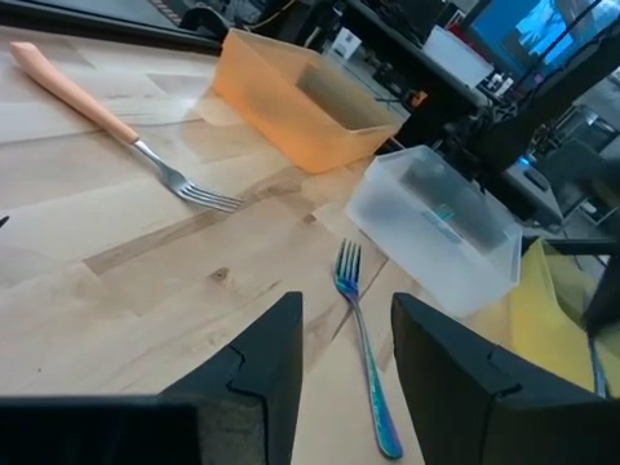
For this image, is the camera closer to the point at column 432, row 167 or not, when compared with the orange fork near column 109, row 116?
no
For this image, is the camera closer to the point at column 443, row 164 or not, when compared with the point at column 247, row 233?
no
For this image, is the camera closer to the point at column 448, row 256 or not, when compared with the point at column 417, row 313?
no
For this image, is the camera closer to the point at column 483, row 328 or not, when compared with the point at column 317, row 256?
no
How distant is the point at column 483, row 328 from the orange fork near column 109, row 116, in millimetres? Reply in plain English.
Approximately 403 millimeters.
I want to know how far the point at column 443, row 164 is from the point at column 417, row 313. (in millimetres) Reply in plain English.
It's about 569 millimeters.
The point at column 432, row 167 to the point at column 448, row 256, how far, in millimetres? Reply in plain English.
The distance is about 253 millimeters.
